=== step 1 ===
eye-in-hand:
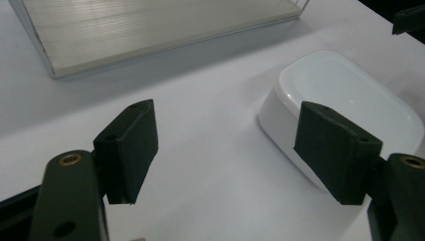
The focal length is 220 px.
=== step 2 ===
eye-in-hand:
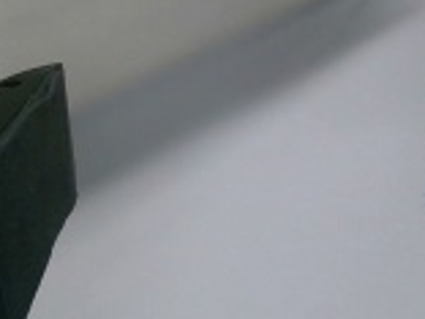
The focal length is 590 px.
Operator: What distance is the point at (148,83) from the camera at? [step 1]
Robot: That's 24.1 cm.
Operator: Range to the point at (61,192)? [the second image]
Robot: It's about 10.1 cm away.
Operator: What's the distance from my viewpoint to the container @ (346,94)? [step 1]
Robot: It's roughly 21.0 cm from the lens.
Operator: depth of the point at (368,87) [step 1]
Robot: The camera is 22.2 cm from the point at (368,87).
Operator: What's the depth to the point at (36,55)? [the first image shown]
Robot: Around 22.6 cm.
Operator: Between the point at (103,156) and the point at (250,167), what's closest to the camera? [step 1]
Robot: The closer one is the point at (103,156).
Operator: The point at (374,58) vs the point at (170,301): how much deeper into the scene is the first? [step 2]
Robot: Roughly 12.2 cm farther from the camera.
